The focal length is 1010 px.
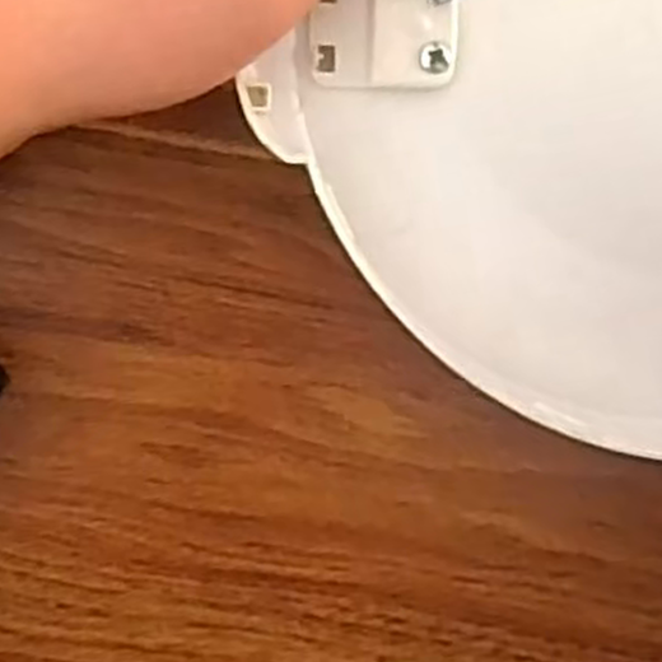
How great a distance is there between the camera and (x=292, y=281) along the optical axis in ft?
0.966

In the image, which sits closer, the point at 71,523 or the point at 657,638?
the point at 71,523

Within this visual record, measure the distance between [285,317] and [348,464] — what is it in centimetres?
4.6

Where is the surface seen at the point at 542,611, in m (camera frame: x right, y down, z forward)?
(0.060, 0.080, 0.324)

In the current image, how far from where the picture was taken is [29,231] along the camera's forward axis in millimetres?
278

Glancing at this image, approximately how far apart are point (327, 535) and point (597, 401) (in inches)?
3.34

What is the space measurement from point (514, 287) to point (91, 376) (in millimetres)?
119

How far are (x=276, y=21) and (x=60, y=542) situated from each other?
0.164m

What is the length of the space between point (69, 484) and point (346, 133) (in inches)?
5.01

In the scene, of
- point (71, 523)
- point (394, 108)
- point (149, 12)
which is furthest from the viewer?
point (71, 523)

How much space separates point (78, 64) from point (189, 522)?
0.144m

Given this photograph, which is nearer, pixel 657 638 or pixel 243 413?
pixel 243 413

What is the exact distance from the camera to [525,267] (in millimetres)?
278

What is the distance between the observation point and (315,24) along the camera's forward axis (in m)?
0.257

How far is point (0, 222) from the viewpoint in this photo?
275 mm

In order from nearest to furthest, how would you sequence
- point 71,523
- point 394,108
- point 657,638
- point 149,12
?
point 149,12
point 394,108
point 71,523
point 657,638

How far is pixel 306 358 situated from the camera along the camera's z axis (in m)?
0.299

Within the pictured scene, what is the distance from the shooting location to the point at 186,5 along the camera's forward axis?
0.680 feet

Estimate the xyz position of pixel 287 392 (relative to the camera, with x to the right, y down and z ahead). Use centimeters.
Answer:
(-1.3, 1.7, 29.9)

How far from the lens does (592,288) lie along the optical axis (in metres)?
0.279

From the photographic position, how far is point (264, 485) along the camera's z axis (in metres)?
0.303

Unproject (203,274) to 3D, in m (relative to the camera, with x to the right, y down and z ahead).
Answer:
(-0.037, -0.016, 0.290)

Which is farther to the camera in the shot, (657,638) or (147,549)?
(657,638)
